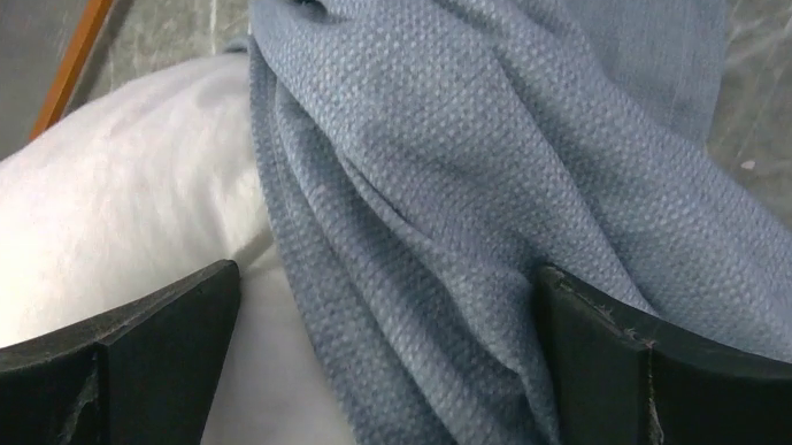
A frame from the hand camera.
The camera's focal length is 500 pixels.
[request] If we only count the gripper's forward direction, how far is the pillow @ [106, 214] from the fingertips?
A. 15 millimetres
B. 32 millimetres
[reply] A
[request] In this picture, the pillow @ [106, 214] is left of the gripper or right?
A. left
B. right
[reply] A
